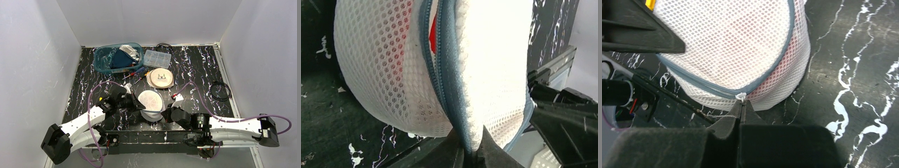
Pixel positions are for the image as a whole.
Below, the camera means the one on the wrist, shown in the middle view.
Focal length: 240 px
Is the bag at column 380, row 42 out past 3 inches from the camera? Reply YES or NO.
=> YES
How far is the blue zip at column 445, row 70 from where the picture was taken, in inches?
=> 4.1 inches
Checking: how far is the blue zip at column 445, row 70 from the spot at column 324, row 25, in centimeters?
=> 11.4 centimeters
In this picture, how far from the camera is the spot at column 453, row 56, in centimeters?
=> 10.3 centimeters
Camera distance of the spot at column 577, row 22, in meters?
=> 0.642 meters
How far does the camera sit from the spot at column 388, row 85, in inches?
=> 5.5 inches
